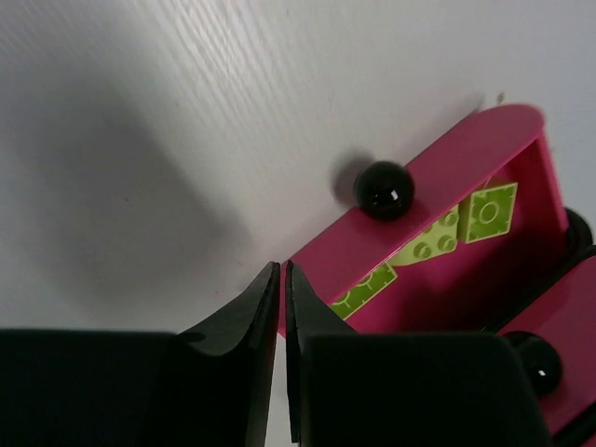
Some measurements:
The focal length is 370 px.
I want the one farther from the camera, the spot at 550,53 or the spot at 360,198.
spot at 550,53
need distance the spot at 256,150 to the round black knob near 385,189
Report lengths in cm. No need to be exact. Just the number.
6
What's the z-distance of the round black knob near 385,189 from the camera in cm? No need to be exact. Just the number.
17
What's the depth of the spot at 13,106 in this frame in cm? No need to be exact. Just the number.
13
